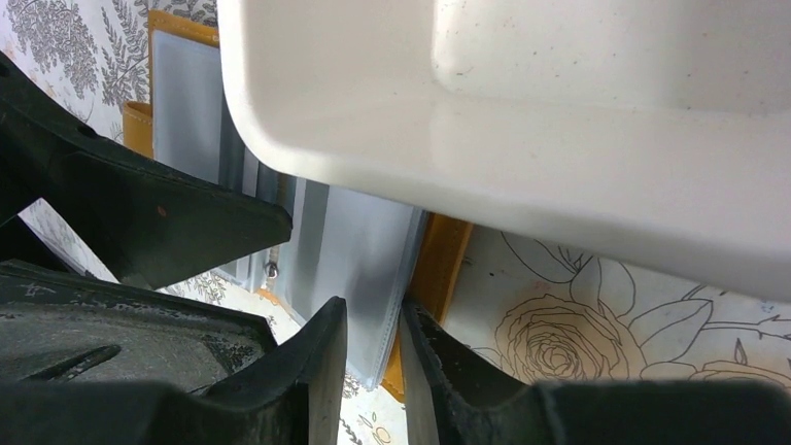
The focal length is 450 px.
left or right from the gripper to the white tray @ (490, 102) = right
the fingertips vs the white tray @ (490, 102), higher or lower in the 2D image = lower
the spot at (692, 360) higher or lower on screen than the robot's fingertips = lower
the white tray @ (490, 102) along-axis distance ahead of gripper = 1.5 cm
